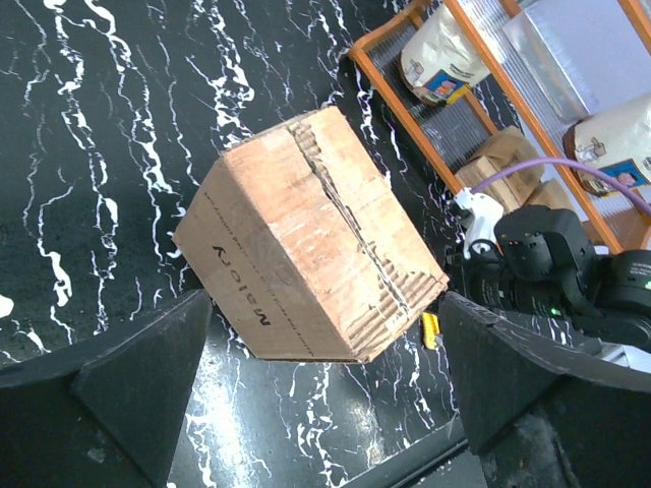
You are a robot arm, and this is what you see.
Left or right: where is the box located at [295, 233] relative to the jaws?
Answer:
I'd say left.
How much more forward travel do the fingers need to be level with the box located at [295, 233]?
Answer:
Approx. 9.2cm.
